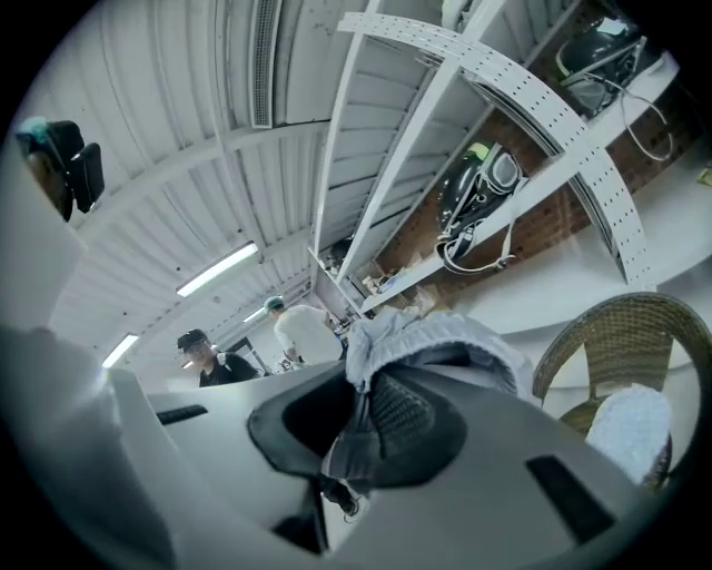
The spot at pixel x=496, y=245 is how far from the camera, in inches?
40.3

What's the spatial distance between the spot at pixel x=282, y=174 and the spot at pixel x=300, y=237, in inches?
55.3

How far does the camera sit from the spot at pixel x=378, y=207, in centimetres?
84.3

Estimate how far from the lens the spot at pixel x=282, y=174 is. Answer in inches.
70.8

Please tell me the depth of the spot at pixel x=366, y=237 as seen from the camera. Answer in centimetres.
117.1

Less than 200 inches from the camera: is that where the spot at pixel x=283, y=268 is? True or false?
true

